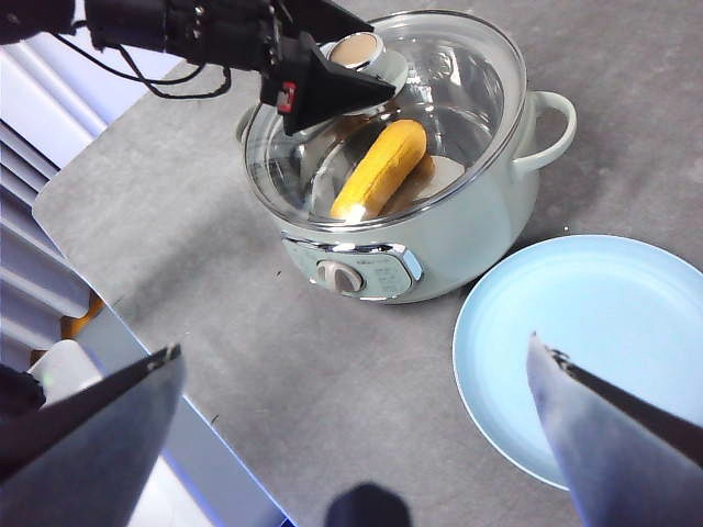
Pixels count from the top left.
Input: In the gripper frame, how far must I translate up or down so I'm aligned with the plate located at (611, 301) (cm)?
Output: down: 10.0 centimeters
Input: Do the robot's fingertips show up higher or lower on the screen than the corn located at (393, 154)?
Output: lower
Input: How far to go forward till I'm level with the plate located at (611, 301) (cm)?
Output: approx. 24.2 centimeters
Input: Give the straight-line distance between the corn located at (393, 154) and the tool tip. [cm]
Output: approx. 33.7 centimeters
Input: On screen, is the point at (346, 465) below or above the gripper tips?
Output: below
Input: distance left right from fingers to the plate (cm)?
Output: right: 20.0 centimeters
